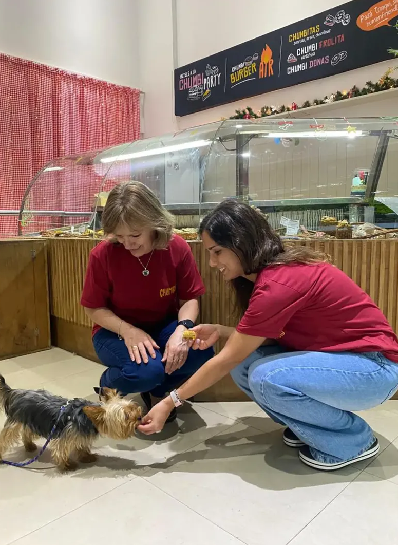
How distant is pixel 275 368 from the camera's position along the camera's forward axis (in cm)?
141

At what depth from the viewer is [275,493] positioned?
4.43 feet

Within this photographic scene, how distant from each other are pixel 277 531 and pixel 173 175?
2237 mm

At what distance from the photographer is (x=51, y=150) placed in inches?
205

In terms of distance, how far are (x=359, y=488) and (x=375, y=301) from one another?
1.00m

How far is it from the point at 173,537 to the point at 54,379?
1485 mm

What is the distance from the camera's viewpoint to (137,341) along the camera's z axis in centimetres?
164

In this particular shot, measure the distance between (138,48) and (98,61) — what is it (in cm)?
86

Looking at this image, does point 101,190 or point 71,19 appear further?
point 71,19

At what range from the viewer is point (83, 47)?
18.6 feet

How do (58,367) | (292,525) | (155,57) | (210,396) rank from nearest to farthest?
(292,525), (210,396), (58,367), (155,57)

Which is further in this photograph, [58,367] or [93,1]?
[93,1]

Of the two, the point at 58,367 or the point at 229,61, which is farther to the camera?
the point at 229,61

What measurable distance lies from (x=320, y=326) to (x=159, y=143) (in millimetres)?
2124

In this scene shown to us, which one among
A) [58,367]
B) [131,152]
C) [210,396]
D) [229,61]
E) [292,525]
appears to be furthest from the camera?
[229,61]

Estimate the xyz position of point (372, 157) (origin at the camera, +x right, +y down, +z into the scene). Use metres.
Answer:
(1.03, -0.68, 2.40)

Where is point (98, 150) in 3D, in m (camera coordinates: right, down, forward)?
(-0.91, -1.10, 3.67)

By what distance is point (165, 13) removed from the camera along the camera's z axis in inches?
235

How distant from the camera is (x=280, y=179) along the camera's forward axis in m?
2.54

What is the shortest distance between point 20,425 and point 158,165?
205 cm

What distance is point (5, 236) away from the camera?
194 inches

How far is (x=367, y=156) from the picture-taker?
239cm

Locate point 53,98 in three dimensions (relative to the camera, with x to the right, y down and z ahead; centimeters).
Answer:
(-188, -224, 522)
